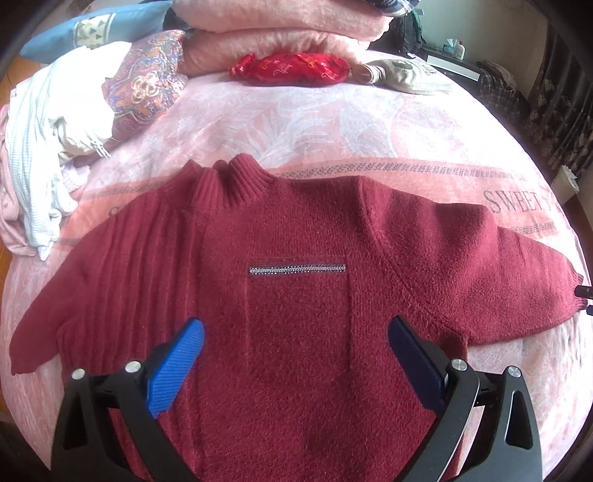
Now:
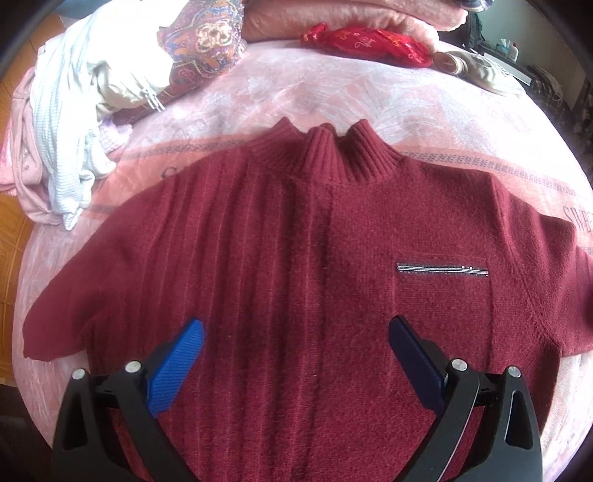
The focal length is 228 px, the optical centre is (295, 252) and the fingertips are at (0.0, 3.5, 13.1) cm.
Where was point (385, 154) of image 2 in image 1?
[258, 179]
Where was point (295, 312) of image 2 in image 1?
[180, 307]
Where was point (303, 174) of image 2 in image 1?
[190, 208]
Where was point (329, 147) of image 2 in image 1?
[212, 182]
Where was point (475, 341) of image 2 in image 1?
[329, 329]
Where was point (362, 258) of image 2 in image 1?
[222, 266]
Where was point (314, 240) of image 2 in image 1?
[193, 256]
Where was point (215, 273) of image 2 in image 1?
[137, 285]
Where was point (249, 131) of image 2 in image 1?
[169, 172]
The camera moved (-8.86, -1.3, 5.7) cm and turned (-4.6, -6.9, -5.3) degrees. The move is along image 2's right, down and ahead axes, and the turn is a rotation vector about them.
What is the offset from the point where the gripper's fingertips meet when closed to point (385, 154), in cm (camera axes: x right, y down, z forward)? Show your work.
In image 1: (258, 179)
Lens distortion: too large to triangulate
Estimated depth ≈ 18.7 cm
Right of the camera ≈ 8.4 cm
Down from the camera ≈ -9.2 cm
Offset = (right, down, depth) − fingertips = (8.4, -9.2, 18.7) − (0.0, 3.5, 13.1) = (8.4, -12.7, 5.6) cm
Would the fingertips close on that exact spot? no
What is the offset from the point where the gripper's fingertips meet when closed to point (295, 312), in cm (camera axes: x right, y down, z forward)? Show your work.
In image 1: (180, 307)
Lens distortion: too large to triangulate
Estimated depth ≈ 14.9 cm
Right of the camera = (x − centre x) × depth ÷ focal length = (295 − 295) × 14.9 ÷ 228 = 0.0 cm
Down from the camera = (y − centre y) × depth ÷ focal length = (312 − 252) × 14.9 ÷ 228 = 3.9 cm
Offset = (right, down, depth) − fingertips = (0.0, 3.9, 14.9) − (0.0, 3.5, 13.1) = (0.0, 0.4, 1.8) cm
Would the fingertips close on that exact spot? no
